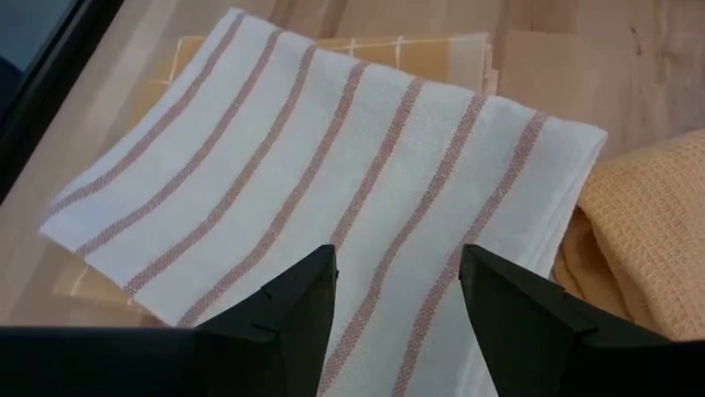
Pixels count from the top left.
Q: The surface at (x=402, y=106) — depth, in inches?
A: 7.7 inches.
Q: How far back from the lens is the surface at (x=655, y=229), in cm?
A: 15.2 centimetres.
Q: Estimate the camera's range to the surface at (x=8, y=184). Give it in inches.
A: 9.6 inches.
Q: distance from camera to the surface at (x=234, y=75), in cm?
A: 22.4 centimetres.
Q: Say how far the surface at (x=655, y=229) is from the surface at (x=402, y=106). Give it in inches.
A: 5.1 inches.
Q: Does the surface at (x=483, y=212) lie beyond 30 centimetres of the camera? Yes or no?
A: No.
